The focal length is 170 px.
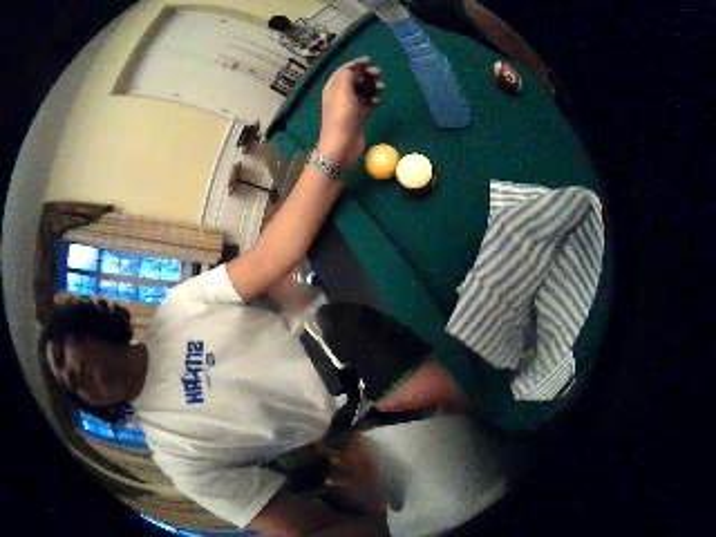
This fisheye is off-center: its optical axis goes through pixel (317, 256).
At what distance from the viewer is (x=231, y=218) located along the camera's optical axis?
7.475ft

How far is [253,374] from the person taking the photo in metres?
0.256

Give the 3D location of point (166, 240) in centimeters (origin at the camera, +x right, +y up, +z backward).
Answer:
(-174.9, 18.8, -159.7)

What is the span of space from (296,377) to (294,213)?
0.298 metres

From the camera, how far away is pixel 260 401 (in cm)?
22.2

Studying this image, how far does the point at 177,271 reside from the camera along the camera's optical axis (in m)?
2.224

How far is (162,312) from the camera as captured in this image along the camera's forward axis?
11.69 inches

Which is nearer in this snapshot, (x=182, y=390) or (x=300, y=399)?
(x=182, y=390)

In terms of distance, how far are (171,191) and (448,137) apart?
2.627 meters

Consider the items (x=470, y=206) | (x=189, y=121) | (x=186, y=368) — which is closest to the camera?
(x=470, y=206)

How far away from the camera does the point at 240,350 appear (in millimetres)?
286

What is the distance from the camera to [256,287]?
13.11 inches

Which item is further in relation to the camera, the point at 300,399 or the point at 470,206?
the point at 300,399

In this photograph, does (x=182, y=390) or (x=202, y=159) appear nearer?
(x=182, y=390)

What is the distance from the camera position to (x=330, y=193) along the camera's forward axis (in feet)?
0.778

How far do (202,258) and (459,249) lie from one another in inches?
91.85

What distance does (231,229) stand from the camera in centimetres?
233.8

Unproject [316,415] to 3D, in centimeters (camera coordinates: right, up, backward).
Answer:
(-0.2, -29.8, -25.1)

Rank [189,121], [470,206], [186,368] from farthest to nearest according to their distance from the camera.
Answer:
[189,121], [186,368], [470,206]

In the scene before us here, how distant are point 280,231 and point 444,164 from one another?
25.9cm

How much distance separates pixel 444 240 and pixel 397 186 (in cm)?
10.8

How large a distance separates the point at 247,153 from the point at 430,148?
2432mm

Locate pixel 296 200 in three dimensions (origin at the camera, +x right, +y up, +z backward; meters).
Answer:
(-0.031, 0.083, -0.246)
